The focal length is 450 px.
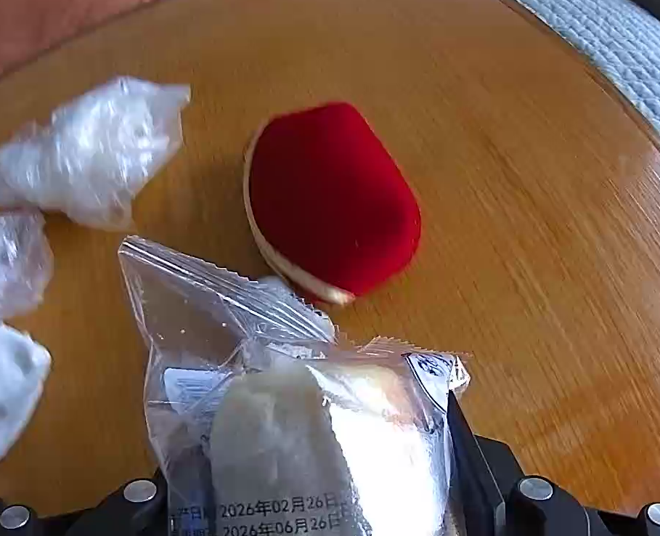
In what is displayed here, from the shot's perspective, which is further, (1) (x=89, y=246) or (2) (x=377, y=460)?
(1) (x=89, y=246)

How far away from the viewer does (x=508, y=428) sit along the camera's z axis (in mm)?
142

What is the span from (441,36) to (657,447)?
263 millimetres

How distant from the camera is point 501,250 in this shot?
7.02 inches

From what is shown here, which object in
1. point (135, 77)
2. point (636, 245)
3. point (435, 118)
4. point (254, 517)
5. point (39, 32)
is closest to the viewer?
point (254, 517)

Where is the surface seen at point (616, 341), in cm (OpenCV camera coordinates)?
(11.8, 2.9, 15.5)

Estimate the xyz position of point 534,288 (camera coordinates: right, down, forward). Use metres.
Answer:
(0.083, 0.008, 0.169)

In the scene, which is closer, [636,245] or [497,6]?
[636,245]

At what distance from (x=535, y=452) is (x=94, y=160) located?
0.209m

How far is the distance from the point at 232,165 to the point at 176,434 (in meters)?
0.146

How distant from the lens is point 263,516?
0.233ft

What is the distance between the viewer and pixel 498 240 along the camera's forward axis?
181 millimetres

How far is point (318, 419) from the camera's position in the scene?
0.262 feet

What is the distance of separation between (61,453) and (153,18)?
12.44 inches

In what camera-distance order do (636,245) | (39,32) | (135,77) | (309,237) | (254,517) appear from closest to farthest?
(254,517) → (309,237) → (636,245) → (135,77) → (39,32)

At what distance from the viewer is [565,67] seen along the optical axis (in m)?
0.245

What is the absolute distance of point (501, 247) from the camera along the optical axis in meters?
0.179

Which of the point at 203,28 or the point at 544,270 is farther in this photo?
the point at 203,28

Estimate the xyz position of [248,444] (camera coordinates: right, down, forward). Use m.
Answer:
(-0.016, 0.034, 0.080)

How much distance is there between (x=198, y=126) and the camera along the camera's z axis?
0.224m

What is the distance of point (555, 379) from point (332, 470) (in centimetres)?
11.3

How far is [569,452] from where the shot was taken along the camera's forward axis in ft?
0.445

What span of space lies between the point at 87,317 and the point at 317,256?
106mm
